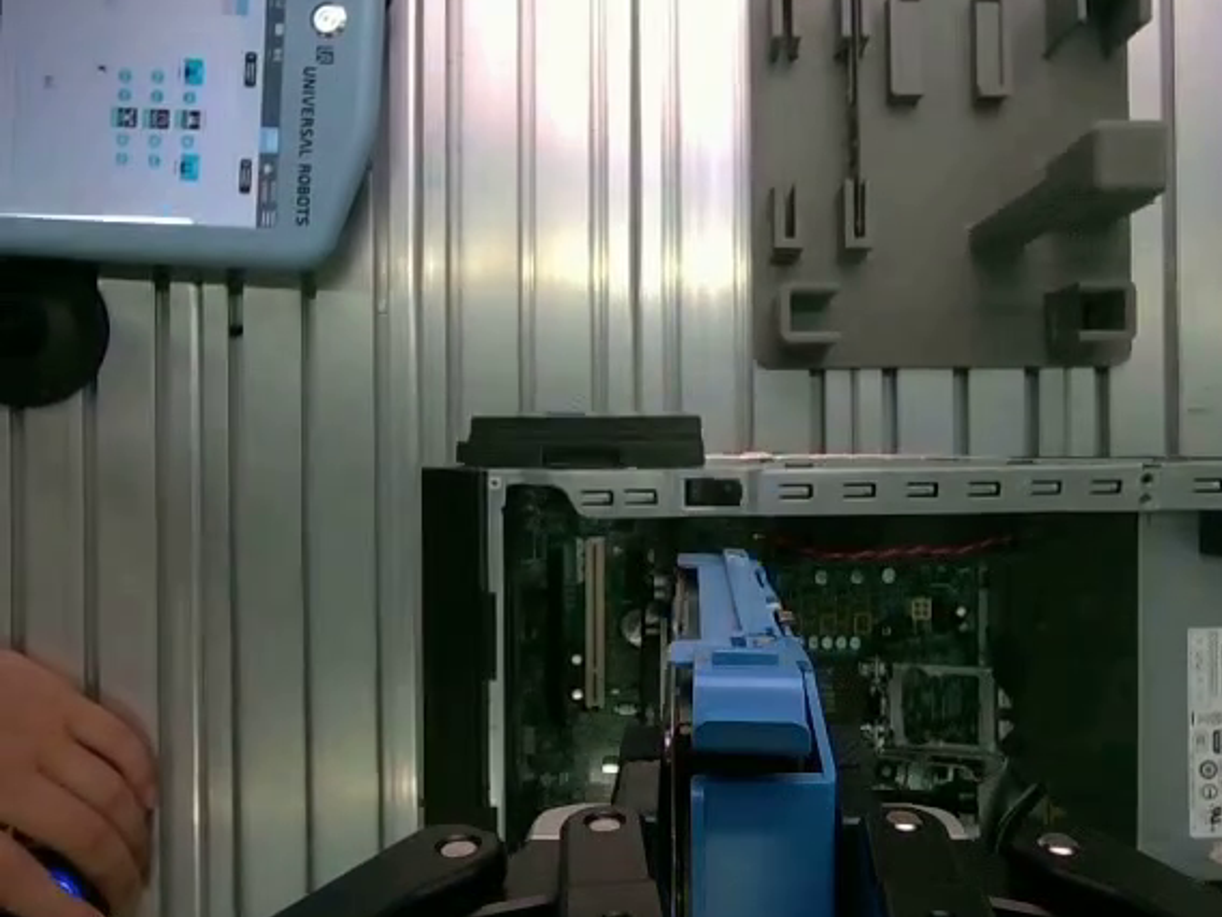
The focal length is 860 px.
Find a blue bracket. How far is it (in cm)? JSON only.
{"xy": [762, 827], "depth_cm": 12.5}
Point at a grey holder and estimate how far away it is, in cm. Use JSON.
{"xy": [954, 168], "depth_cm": 46.6}
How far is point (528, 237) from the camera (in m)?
0.472
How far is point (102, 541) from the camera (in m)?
0.467
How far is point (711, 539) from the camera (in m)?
0.451
